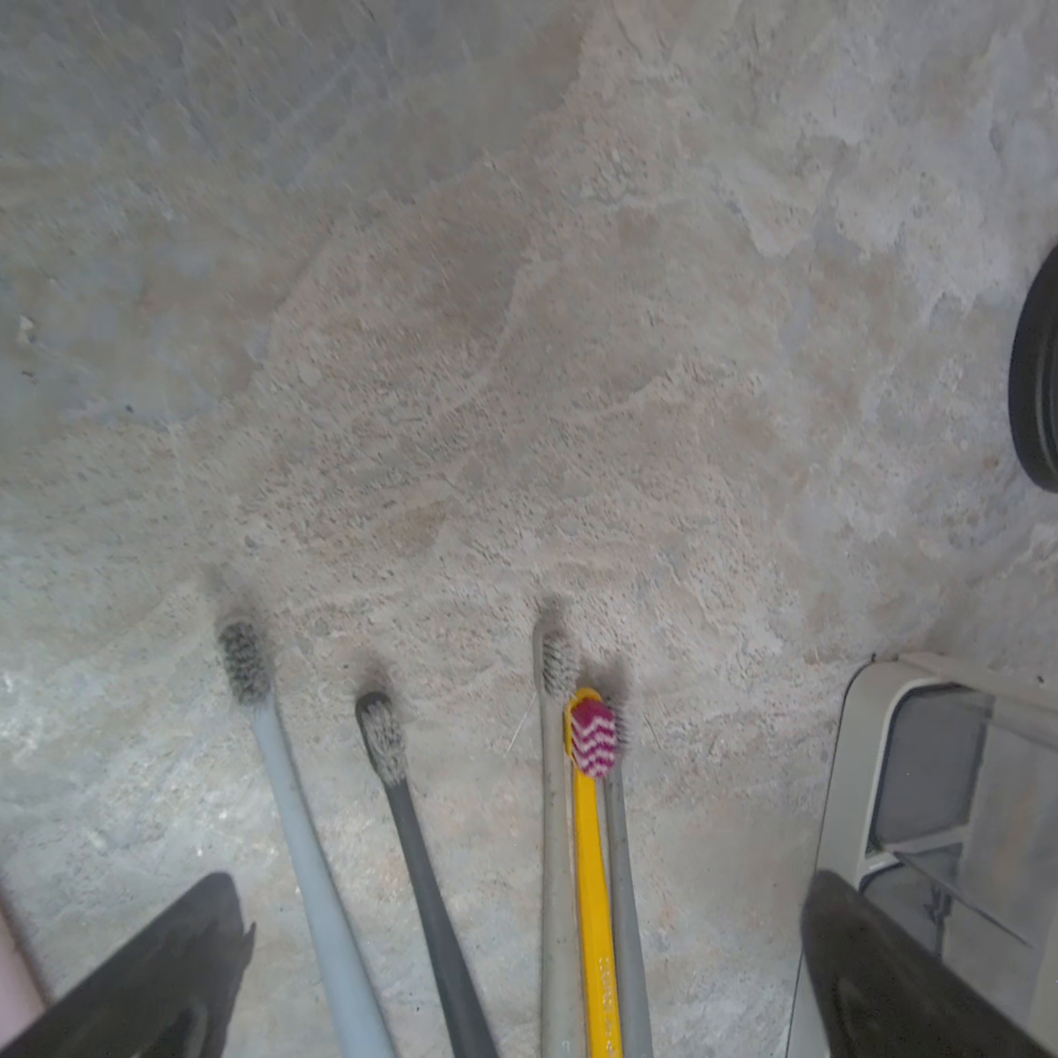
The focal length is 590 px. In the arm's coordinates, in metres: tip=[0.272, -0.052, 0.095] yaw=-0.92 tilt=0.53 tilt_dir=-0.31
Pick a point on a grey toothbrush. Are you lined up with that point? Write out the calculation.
Grey toothbrush: at (376, 714)
Where the gripper would land: (400, 694)
Gap right in the picture ≈ -0.009 m
Gap up in the picture ≈ 0.001 m
Picture right, in the arm's axes = (cos(yaw), sin(yaw)) = (cos(-0.92), sin(-0.92)) = (0.606, -0.796)
Picture up, in the arm's axes = (-sin(yaw), cos(yaw)) = (0.796, 0.606)
Move = gap right · picture right + gap up · picture up = -0.009 · (0.606, -0.796) + 0.001 · (0.796, 0.606) = (-0.005, 0.008) m
New position = tip + move = (0.272, -0.052) + (-0.005, 0.008) = (0.267, -0.044) m
Distance to move = √((-0.005)² + 0.008²) = 0.009 m
Lined up (within 0.02 m)? 0.009 < 0.02, so yes
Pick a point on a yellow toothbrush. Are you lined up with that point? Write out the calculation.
Yellow toothbrush: at (592, 733)
Where the gripper would land: (400, 694)
Gap right in the picture ≈ 0.054 m
Gap up in the picture ≈ -0.015 m
Picture right, in the arm's axes = (cos(yaw), sin(yaw)) = (cos(-0.92), sin(-0.92)) = (0.606, -0.796)
Picture up, in the arm's axes = (-sin(yaw), cos(yaw)) = (0.796, 0.606)
Move = gap right · picture right + gap up · picture up = 0.054 · (0.606, -0.796) + (-0.015) · (0.796, 0.606) = (0.021, -0.052) m
New position = tip + move = (0.272, -0.052) + (0.021, -0.052) = (0.293, -0.104) m
Distance to move = √(0.021² + (-0.052)²) = 0.056 m
Lined up (within 0.02 m)? 0.056 ≥ 0.02, so no
